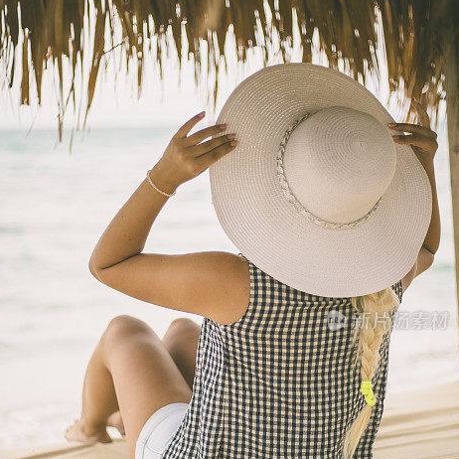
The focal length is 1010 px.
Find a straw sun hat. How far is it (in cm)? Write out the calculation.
Position in the image: (319, 183)
Edges: (251, 76), (386, 286)
Span in pixels = √((386 - 251)² + (286 - 76)²) = 250 px
Physical span ≈ 43.2 cm
Distance = focal length × physical span / span in pixels = 1010 × 43.2 / 250 = 174.5 cm
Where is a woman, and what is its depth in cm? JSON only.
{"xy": [272, 310], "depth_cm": 176.1}
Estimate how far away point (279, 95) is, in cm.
181.7
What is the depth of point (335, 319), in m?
1.805
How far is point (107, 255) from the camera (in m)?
1.779
